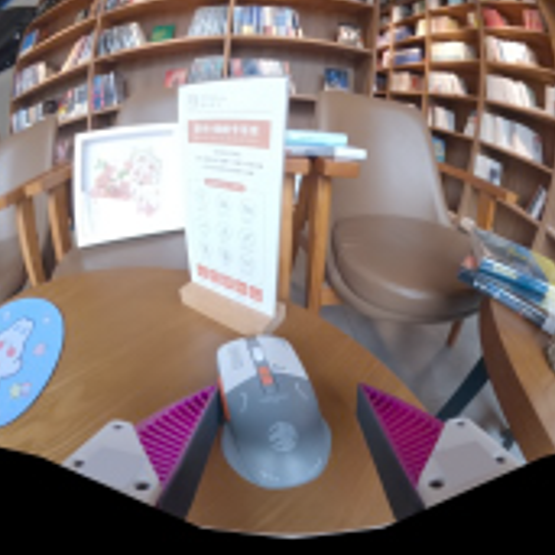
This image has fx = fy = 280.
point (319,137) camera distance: 52.3 centimetres
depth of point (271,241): 21.5 centimetres
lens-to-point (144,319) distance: 26.7 centimetres
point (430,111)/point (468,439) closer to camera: Point (468,439)
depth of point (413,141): 82.0 centimetres
